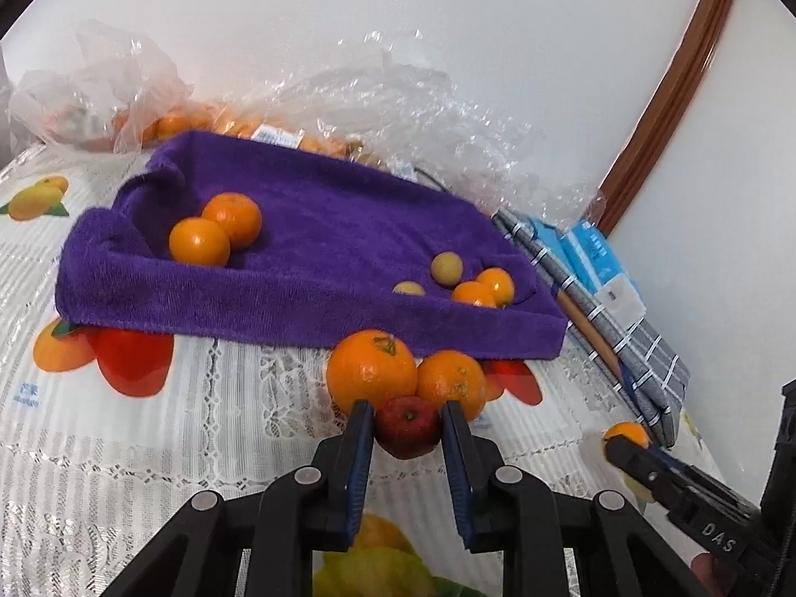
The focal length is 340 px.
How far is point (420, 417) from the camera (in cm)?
11.3
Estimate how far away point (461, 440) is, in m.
0.094
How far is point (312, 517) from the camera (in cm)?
6.8
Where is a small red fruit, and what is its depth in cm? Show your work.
Position in the image: (406, 423)
Edges: (400, 396), (415, 457)
Size in the image = sqrt((415 - 400)^2 + (457 - 396)^2) = 63 px
Actual size ≈ 2.2 cm
Distance from the camera = focal length * actual size / size in the image = 340 * 2.2 / 63 = 11.9 cm
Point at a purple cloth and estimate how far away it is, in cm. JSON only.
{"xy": [348, 231], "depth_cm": 27.8}
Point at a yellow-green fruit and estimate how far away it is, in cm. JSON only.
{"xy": [372, 596], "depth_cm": 9.9}
